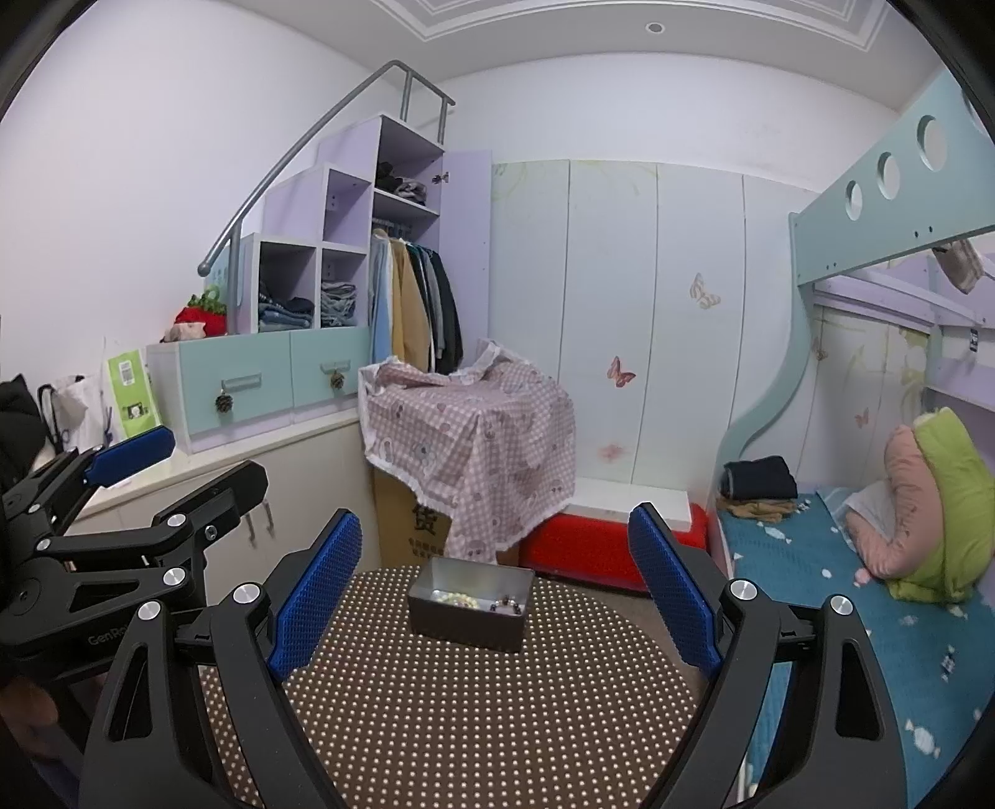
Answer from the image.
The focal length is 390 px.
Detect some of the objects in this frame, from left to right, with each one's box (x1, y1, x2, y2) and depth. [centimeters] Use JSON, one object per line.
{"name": "folded jeans", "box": [259, 306, 312, 328], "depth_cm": 96.2}
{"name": "folded black clothing", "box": [282, 297, 315, 316], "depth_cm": 108.7}
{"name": "pink checkered cloth", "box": [359, 342, 576, 563], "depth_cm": 110.1}
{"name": "cardboard box", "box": [373, 469, 518, 567], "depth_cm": 130.0}
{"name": "folded black clothing", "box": [375, 161, 402, 194], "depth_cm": 137.4}
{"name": "gray storage box", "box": [408, 557, 534, 652], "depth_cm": 39.6}
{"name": "red storage bench", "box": [519, 504, 707, 592], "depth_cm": 144.3}
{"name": "folded black clothing", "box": [719, 456, 798, 502], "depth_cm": 119.6}

